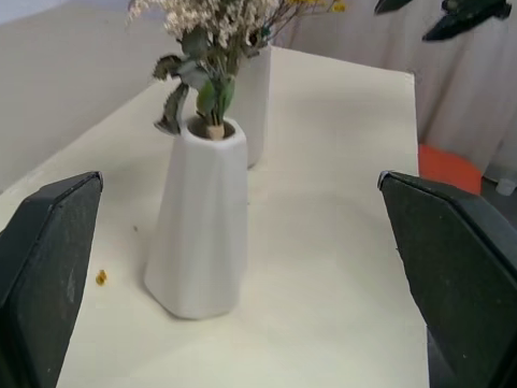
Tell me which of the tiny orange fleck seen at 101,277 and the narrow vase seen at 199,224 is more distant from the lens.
tiny orange fleck
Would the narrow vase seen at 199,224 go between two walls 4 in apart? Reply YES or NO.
YES.
